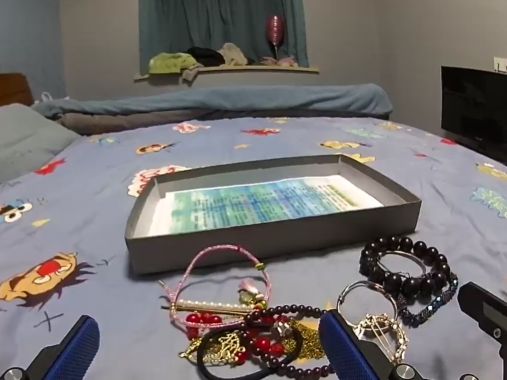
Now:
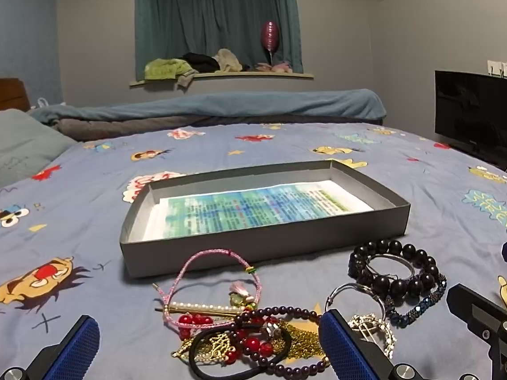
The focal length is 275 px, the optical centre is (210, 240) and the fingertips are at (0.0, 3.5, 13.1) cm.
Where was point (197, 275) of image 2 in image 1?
[205, 272]
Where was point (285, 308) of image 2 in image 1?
[296, 306]
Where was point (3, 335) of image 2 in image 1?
[4, 333]
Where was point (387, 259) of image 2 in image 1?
[398, 256]
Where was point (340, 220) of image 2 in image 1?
[350, 216]
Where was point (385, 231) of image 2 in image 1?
[396, 227]
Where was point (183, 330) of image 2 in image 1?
[191, 330]
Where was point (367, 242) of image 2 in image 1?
[378, 239]
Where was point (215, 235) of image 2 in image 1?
[222, 230]
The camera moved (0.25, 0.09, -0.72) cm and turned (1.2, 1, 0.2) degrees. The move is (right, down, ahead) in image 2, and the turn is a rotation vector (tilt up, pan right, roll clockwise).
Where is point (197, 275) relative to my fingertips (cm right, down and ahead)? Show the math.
Match in image 1: (205, 272)
Lens distortion: small
Without the rotation = (205, 272) rotated by (-1.2, -1, -0.2) degrees = (200, 278)
Shift in x = 200 - 197 = 3 px, too small to triangulate
Depth ~ 23.3 cm
Right of the camera = (x - centre x) * depth / focal length = (197 - 210) * 23.3 / 275 = -1.1 cm
Down from the camera = (y - centre y) * depth / focal length = (275 - 240) * 23.3 / 275 = 3.0 cm
From the fingertips = (right, down, depth) - fingertips = (-1.1, 3.0, 23.3) - (0.0, 3.5, 13.1) = (-1.1, -0.5, 10.2) cm
If I closed now, would that point be between the fingertips? no
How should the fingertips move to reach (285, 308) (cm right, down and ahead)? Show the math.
Match in image 1: (296, 306)
Lens distortion: small
Without the rotation = (296, 306) rotated by (-1.2, -1, -0.2) degrees = (291, 311)
Shift in x = 291 - 285 = 6 px, too small to triangulate
Depth ~ 17.6 cm
Right of the camera ~ 5.1 cm
Down from the camera ~ 4.6 cm
From the fingertips = (right, down, depth) - fingertips = (5.1, 4.6, 17.6) - (0.0, 3.5, 13.1) = (5.1, 1.1, 4.5) cm
If I closed now, would that point be between the fingertips? no
